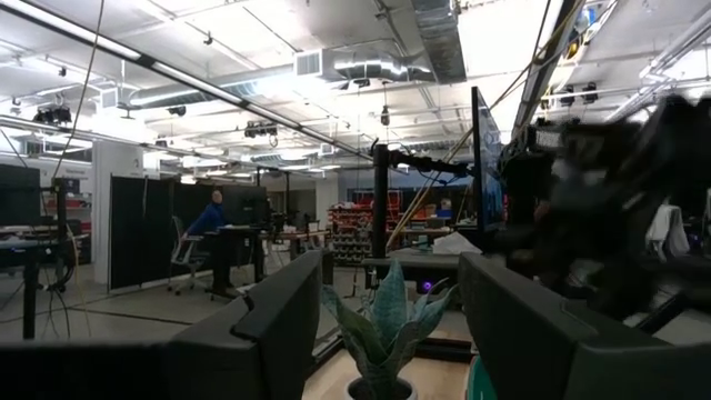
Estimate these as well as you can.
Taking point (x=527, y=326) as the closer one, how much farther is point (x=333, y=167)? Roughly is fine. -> 556 cm.
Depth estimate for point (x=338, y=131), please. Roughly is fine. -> 554 cm.
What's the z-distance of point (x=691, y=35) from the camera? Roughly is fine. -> 318 cm.
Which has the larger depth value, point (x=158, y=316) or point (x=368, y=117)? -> Point (x=368, y=117).
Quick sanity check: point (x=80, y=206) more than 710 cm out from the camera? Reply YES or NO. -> NO.
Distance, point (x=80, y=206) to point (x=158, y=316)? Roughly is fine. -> 226 cm.
